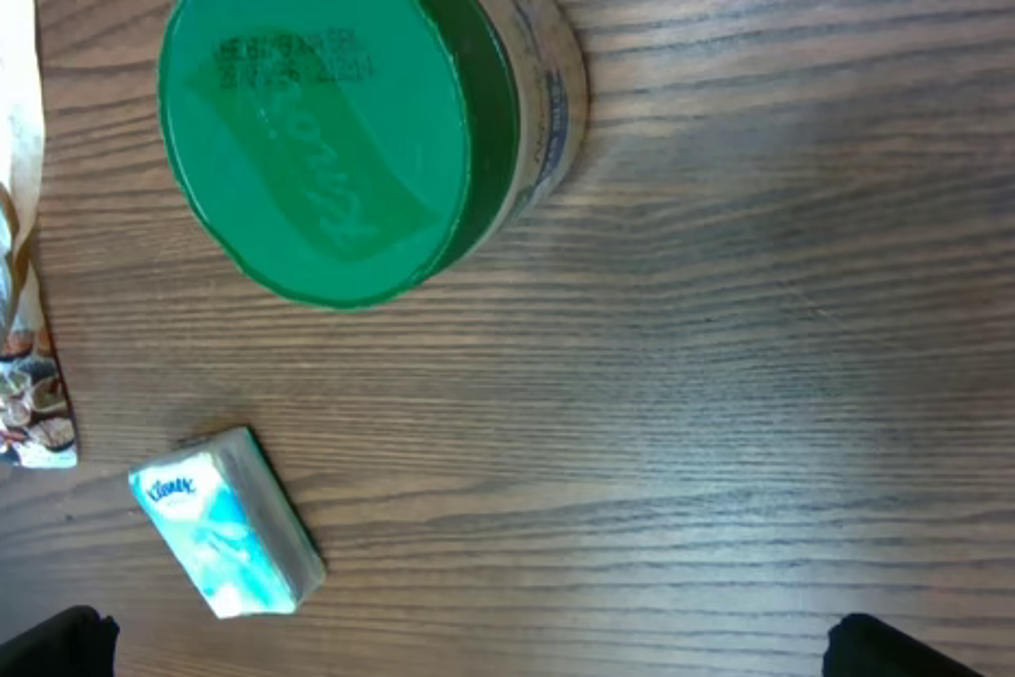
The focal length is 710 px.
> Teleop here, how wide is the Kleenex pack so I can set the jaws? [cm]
5.2 cm
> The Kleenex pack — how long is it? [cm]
7.6 cm
